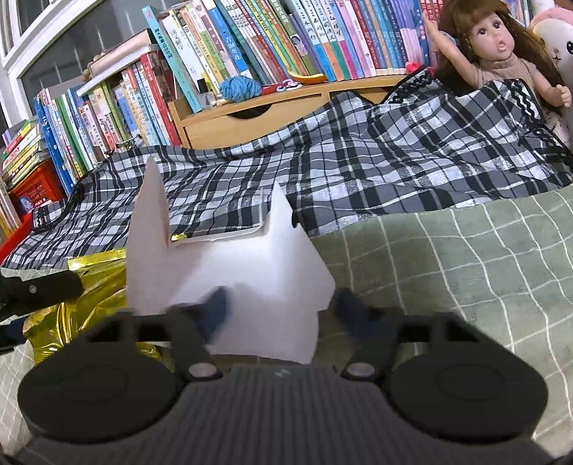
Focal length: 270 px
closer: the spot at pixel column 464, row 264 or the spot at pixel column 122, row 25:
The spot at pixel column 464, row 264.
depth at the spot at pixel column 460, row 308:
12.6 centimeters.
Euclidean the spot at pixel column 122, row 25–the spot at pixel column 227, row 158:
60.6 centimeters.
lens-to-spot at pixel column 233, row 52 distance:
38.4 centimeters.
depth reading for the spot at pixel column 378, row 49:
33.9 centimeters.
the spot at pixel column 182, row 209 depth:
30.7 centimeters.
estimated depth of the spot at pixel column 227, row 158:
41.6 centimeters.
